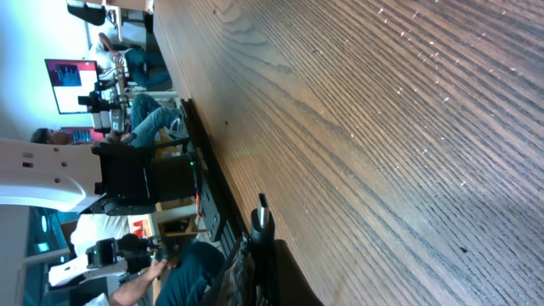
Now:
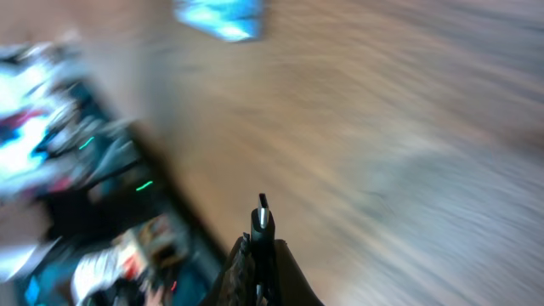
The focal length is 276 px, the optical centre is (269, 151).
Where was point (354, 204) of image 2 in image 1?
[448, 264]
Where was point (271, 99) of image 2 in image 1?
[386, 132]
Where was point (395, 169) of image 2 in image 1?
[525, 251]
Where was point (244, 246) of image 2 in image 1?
on the gripper
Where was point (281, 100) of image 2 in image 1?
[399, 136]
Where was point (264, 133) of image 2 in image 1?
[362, 160]
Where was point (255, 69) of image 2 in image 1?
[379, 97]
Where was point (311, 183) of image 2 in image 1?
[401, 226]
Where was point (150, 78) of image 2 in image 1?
[243, 68]
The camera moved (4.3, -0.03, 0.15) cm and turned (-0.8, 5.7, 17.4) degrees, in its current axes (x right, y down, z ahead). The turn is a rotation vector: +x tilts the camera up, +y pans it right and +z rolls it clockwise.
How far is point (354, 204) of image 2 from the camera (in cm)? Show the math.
In image 1: (448, 264)
Lens distortion: small
Without the rotation = (448, 264) rotated by (0.8, -5.7, -17.4) degrees = (434, 202)
Disparity in x = 434 − 354 = 80 px
Pixels from centre = 434 − 269 = 165 px
Depth = (focal length × move right − pixels from centre × move ahead) ÷ disparity = (276 × 4.3 − 165 × 0.15) ÷ 80 = (1186.8 − 24.75) ÷ 80 = 1162.05 ÷ 80 = 14.5 cm
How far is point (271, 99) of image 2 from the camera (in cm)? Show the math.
In image 1: (386, 132)
Lens distortion: small
Without the rotation = (386, 132) rotated by (0.8, -5.7, -17.4) degrees = (344, 100)
Disparity in x = 344 − 271 = 73 px
Pixels from centre = 344 − 269 = 75 px
Depth = (focal length × move right − pixels from centre × move ahead) ÷ disparity = (276 × 4.3 − 75 × 0.15) ÷ 73 = (1186.8 − 11.25) ÷ 73 = 1175.55 ÷ 73 = 16.1 cm
